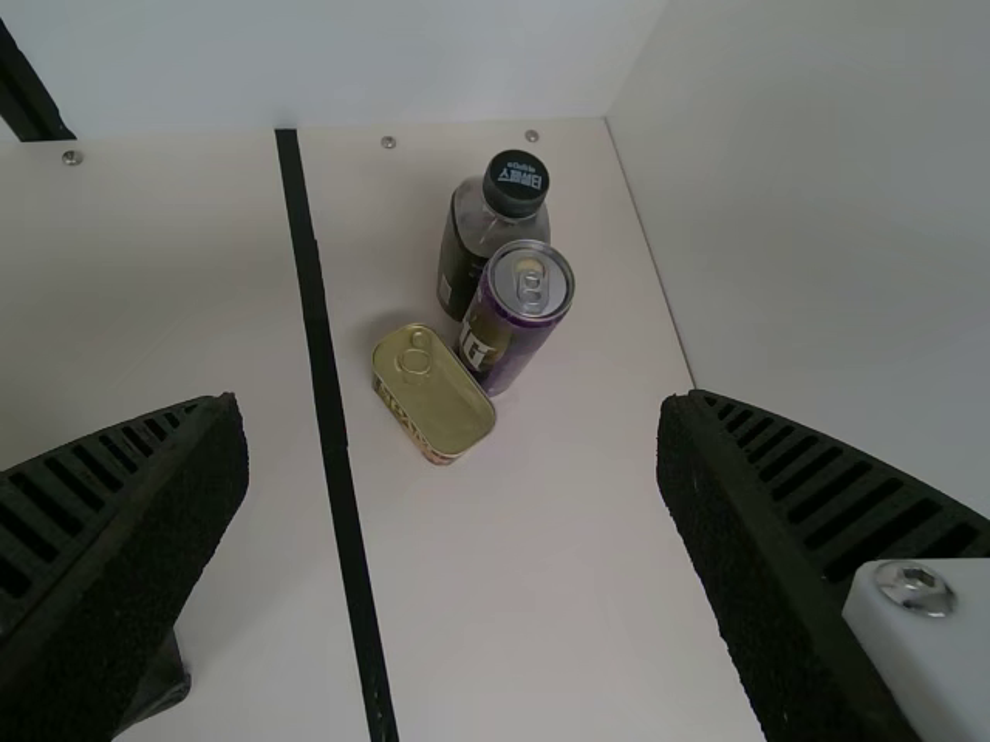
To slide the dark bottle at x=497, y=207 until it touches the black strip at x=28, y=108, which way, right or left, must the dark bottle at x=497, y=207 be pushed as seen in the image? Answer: left
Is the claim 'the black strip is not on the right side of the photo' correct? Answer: yes
